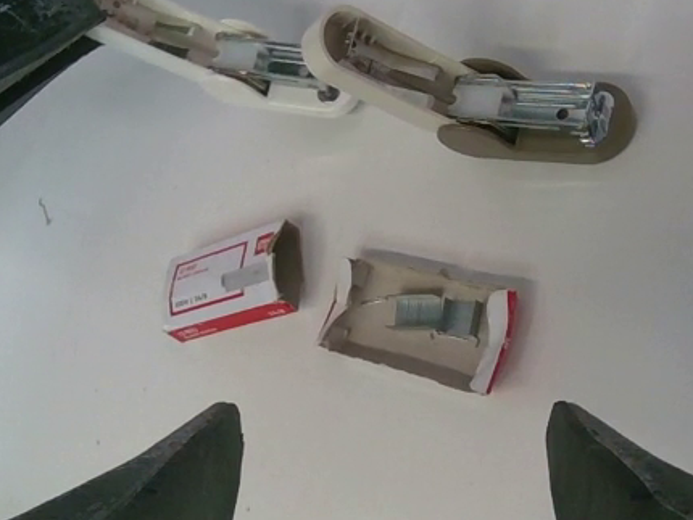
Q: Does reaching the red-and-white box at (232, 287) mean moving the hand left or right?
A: Left
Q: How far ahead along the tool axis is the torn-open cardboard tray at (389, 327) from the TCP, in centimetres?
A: Approximately 9.0cm
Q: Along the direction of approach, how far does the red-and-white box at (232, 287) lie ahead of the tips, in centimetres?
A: Approximately 11.9cm
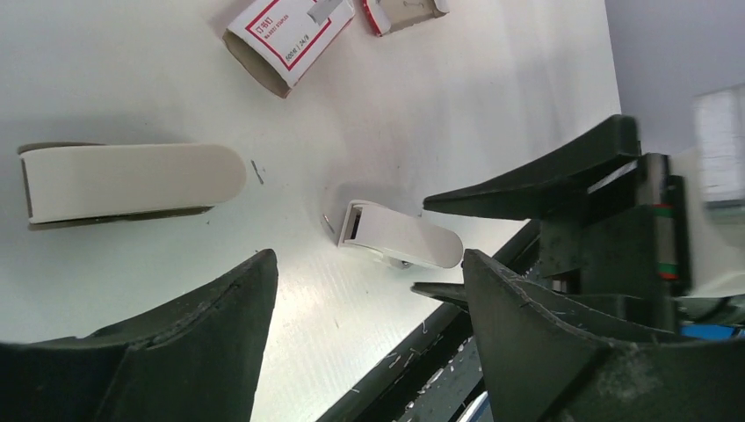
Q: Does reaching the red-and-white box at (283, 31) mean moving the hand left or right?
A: Left
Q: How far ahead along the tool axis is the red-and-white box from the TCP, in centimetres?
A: Approximately 9.9cm
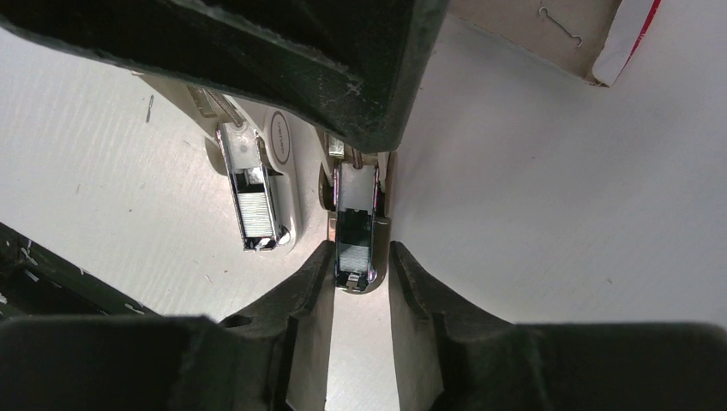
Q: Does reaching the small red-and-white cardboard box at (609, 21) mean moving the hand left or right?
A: Right
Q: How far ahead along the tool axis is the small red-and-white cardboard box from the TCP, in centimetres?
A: Approximately 5.3cm
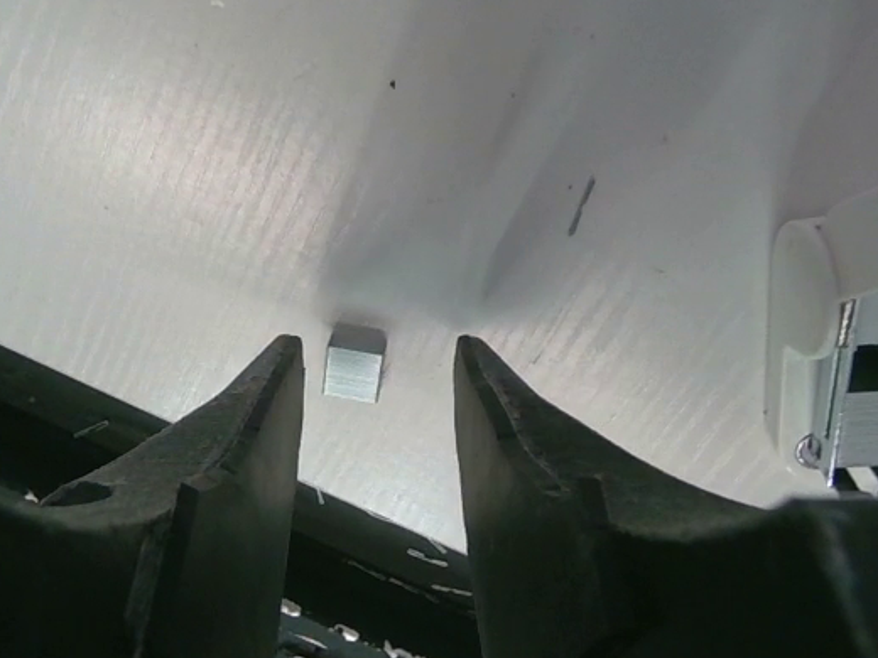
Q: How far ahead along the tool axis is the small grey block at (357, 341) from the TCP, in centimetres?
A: Approximately 0.9cm
